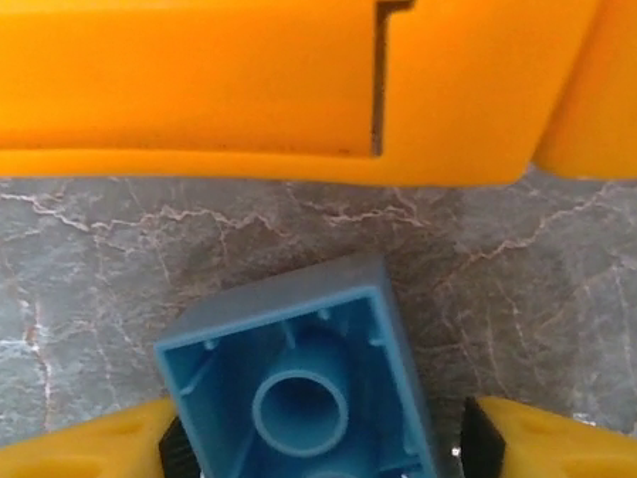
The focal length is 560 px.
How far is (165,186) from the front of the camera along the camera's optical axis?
0.312 ft

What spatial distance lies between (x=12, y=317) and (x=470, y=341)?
0.083 meters

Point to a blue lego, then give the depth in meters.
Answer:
(311, 433), 0.079 meters

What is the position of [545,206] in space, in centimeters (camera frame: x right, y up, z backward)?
(3.7, 0.5, -8.8)

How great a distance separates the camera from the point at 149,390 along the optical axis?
104mm

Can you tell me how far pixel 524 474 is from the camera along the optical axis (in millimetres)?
69

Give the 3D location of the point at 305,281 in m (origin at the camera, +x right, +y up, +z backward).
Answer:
(-0.002, -0.006, -0.086)

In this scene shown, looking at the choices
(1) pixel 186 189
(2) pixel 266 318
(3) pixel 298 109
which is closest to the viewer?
(3) pixel 298 109

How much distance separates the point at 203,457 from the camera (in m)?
0.080

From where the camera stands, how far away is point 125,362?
0.104m

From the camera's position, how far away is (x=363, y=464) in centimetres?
8.0

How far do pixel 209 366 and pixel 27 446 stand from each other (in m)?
0.025

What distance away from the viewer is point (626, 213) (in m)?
0.087

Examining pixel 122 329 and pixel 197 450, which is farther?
pixel 122 329

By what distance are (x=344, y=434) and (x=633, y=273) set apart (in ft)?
0.177

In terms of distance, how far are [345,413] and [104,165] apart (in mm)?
44

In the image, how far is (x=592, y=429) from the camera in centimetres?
7.7

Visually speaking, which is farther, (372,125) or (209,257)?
(209,257)
